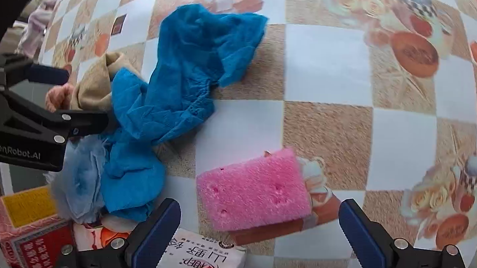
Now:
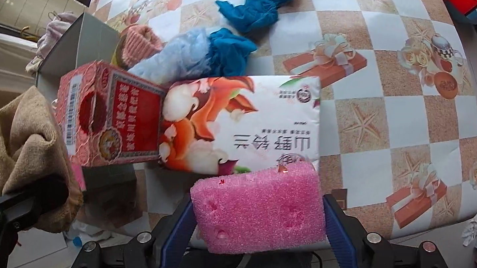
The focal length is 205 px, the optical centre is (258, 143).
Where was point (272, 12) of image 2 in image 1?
[200, 106]
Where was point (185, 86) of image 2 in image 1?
[84, 230]
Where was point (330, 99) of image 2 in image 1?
[268, 255]
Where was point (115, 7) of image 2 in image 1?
[63, 28]
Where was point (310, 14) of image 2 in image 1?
[273, 108]
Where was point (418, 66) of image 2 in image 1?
[427, 211]
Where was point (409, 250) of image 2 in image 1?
on the gripper
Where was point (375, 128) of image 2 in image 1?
out of view
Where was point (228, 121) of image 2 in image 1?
out of view
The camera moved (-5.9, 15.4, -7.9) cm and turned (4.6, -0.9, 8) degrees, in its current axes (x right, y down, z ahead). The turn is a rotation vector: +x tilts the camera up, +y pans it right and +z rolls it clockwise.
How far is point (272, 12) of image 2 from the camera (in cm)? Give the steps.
Match in image 1: (200, 106)
Lens distortion: too large to triangulate
Estimated depth ≈ 21.9 cm
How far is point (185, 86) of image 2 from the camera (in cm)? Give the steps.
Match in image 1: (84, 230)
Lens distortion: too large to triangulate
Estimated depth ≈ 18.4 cm
